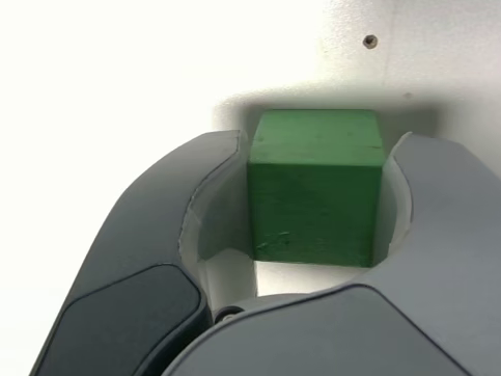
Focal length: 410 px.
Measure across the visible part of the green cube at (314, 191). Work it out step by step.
Real size ≈ 5.0 cm
Opposite edges: (310, 263), (320, 109)
Apparent size = sqrt((320 - 310)^2 + (263 - 109)^2) = 154 px
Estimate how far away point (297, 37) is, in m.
0.128
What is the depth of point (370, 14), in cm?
12.0
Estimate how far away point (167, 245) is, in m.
0.079
